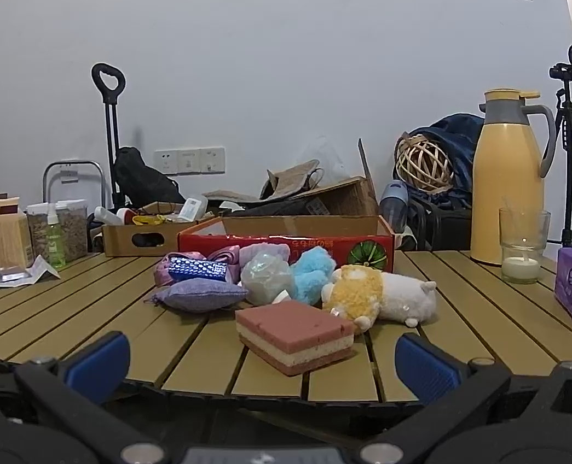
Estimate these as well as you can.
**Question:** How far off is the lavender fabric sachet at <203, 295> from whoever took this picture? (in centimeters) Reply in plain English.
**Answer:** From where the picture was taken, the lavender fabric sachet at <203, 295> is about 43 centimeters away.

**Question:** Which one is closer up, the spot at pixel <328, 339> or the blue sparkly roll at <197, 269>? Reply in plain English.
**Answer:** Looking at the spot at pixel <328, 339> and the blue sparkly roll at <197, 269>, what sits nearer the lens is the spot at pixel <328, 339>.

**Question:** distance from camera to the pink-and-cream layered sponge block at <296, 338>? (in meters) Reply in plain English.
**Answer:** The distance from the camera to the pink-and-cream layered sponge block at <296, 338> is 0.32 meters.

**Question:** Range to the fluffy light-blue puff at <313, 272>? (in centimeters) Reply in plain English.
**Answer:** The z-distance from the camera to the fluffy light-blue puff at <313, 272> is 48 centimeters.

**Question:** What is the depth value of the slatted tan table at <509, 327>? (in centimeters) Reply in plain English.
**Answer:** The camera is separated from the slatted tan table at <509, 327> by 39 centimeters.

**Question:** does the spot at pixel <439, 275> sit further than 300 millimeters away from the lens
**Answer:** yep

